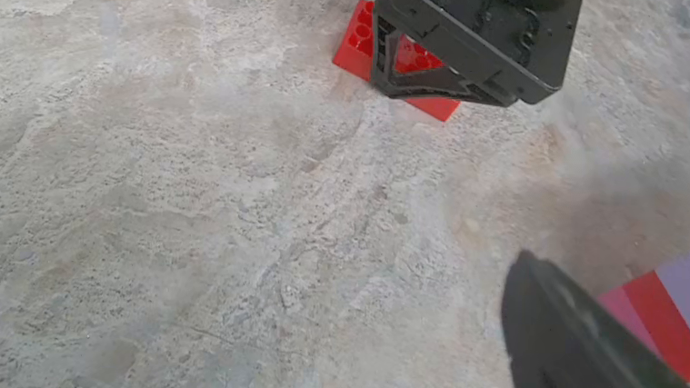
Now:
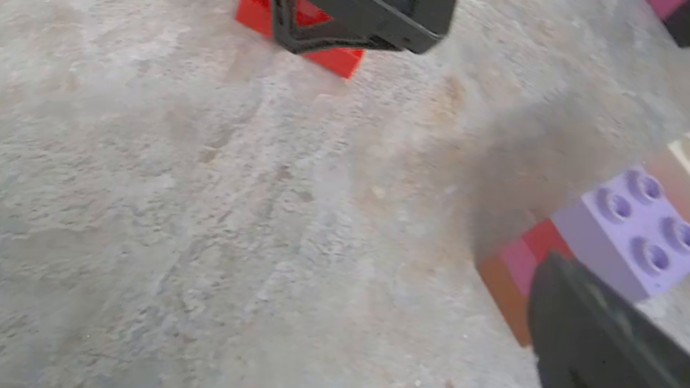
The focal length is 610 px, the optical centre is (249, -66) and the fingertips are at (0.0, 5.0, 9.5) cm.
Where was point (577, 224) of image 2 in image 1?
[684, 280]
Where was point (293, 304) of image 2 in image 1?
[384, 318]
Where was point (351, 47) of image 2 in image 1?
[449, 97]
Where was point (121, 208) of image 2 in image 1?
[228, 202]
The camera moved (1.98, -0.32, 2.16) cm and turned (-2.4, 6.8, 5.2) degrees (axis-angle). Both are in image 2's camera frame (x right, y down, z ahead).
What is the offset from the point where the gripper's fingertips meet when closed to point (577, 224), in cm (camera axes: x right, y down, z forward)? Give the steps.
In image 1: (684, 280)
Lens distortion: small, but non-square pixels can throw off triangulation
Depth by eye ≈ 20.6 cm
Right of the camera ≈ 11.1 cm
Down from the camera ≈ 9.2 cm
Offset = (right, down, depth) − fingertips = (11.1, 9.2, 20.6) − (0.0, 5.0, 9.5) = (11.1, 4.2, 11.1) cm
Would the fingertips close on that exact spot? no
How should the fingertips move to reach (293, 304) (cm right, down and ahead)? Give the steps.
In image 1: (384, 318)
Lens distortion: small
Without the rotation = (384, 318) rotated by (2.4, -6.8, -5.2) degrees = (339, 266)
Disparity in x = 339 − 293 = 46 px
Pixels from centre = 339 − 249 = 90 px
Depth = (focal length × move right − pixels from centre × move ahead) / disparity = (610 × 1.98 − 90 × 2.16) / 46 = (1207.8 − 194.4) / 46 = 1013.4 / 46 = 22.0 cm
Right of the camera ≈ 1.6 cm
Down from the camera ≈ 12.5 cm
Offset = (right, down, depth) − fingertips = (1.6, 12.5, 22.0) − (0.0, 5.0, 9.5) = (1.6, 7.5, 12.5) cm
Would the fingertips close on that exact spot? no
